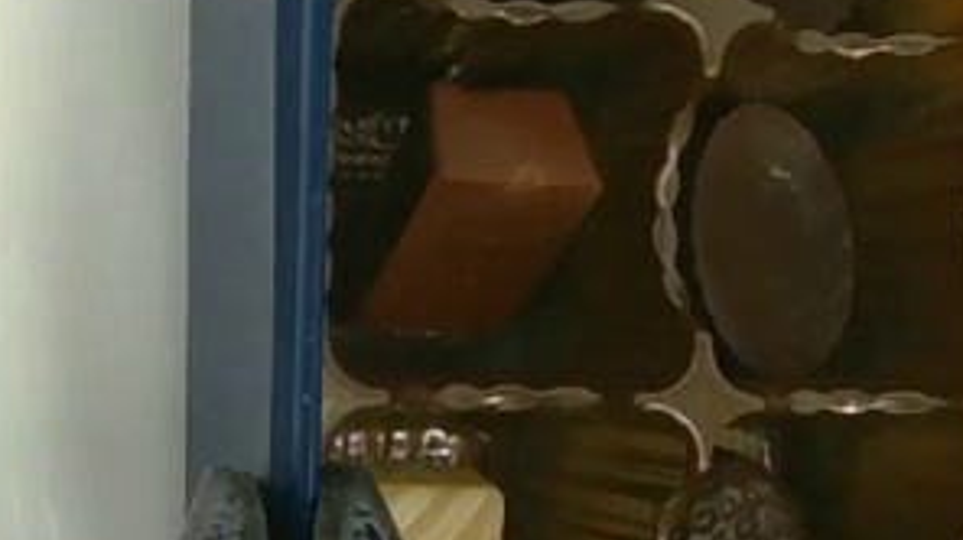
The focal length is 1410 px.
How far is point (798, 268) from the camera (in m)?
0.177
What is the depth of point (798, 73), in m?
0.171
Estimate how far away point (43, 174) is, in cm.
20.1
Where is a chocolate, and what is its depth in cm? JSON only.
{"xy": [512, 187], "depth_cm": 15.7}
